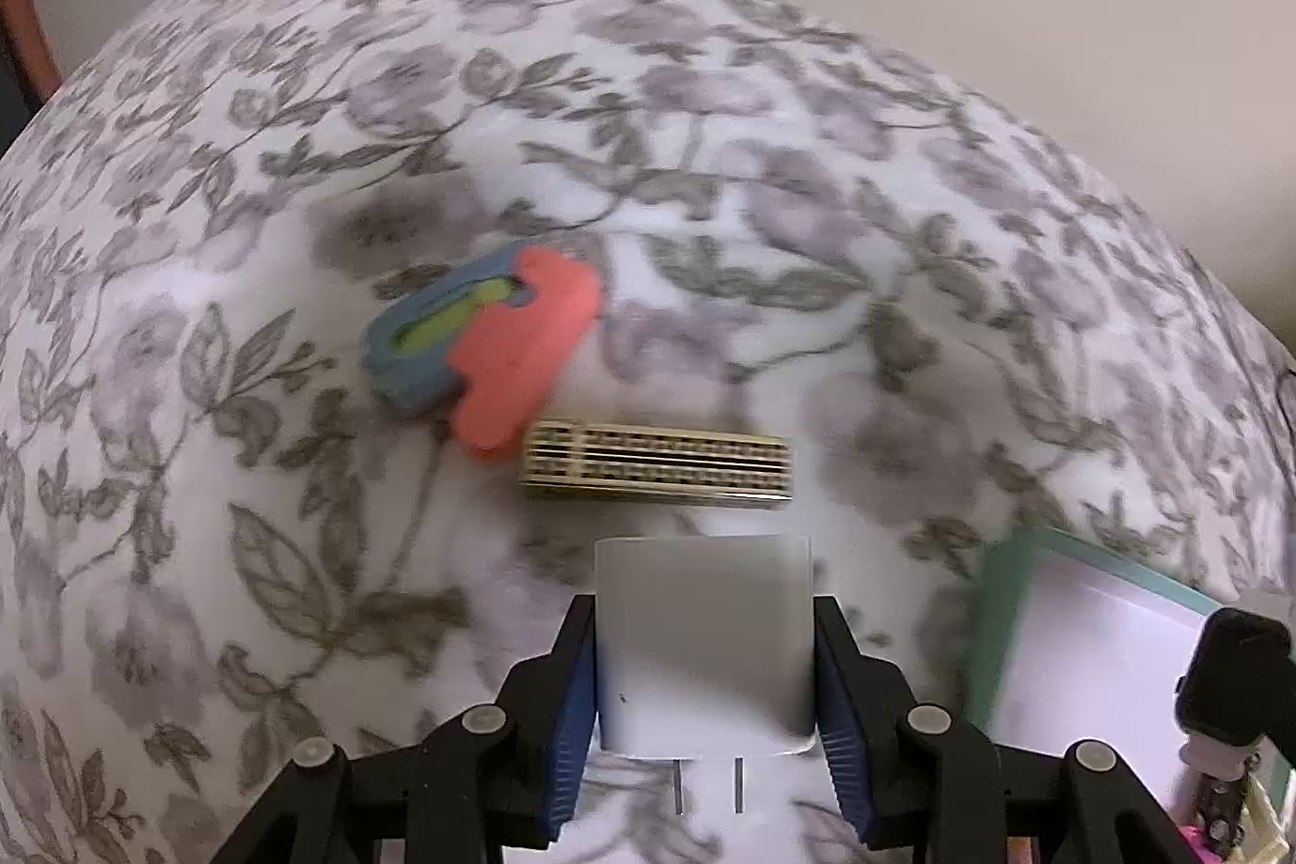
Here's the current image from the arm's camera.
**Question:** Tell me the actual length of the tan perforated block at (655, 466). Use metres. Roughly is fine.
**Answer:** 0.08 m.

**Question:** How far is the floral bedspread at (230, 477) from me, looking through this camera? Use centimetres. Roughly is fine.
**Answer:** 15 cm.

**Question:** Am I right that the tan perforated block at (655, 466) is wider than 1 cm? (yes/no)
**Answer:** Yes.

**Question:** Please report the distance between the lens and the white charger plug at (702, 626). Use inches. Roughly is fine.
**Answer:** 4 in.

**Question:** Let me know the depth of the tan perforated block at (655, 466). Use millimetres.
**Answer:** 169 mm.

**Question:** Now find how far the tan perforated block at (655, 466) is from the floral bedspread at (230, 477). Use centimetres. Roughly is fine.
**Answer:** 15 cm.

